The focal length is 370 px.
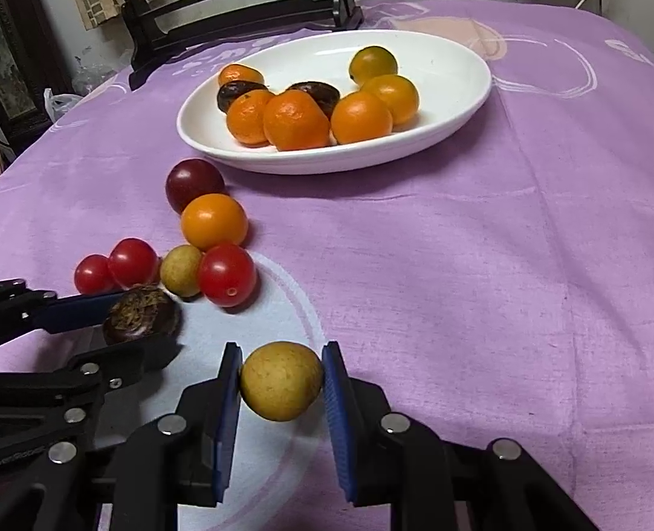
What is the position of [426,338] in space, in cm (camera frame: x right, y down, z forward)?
(4.2, 3.0, 15.0)

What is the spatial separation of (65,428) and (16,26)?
1.676 metres

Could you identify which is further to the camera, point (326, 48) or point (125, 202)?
point (326, 48)

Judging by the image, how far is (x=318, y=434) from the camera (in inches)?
5.25

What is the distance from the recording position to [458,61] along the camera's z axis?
27.5 centimetres

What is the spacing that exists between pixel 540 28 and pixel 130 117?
0.522m

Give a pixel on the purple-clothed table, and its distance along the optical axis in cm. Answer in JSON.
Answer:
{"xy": [561, 258], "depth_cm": 15.7}

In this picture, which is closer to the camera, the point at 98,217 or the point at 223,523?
the point at 223,523

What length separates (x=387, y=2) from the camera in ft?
1.575

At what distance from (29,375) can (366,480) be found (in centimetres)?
12.1

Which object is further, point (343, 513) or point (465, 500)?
point (343, 513)

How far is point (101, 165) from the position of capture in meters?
0.316

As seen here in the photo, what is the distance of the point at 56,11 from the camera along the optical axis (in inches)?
38.29

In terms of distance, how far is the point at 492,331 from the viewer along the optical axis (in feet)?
0.475

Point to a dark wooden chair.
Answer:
(228, 5)

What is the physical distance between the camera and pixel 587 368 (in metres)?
0.122

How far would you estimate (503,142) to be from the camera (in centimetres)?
22.5

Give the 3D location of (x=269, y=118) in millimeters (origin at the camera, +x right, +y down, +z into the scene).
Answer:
(-34, -91, 215)

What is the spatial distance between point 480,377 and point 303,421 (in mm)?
72
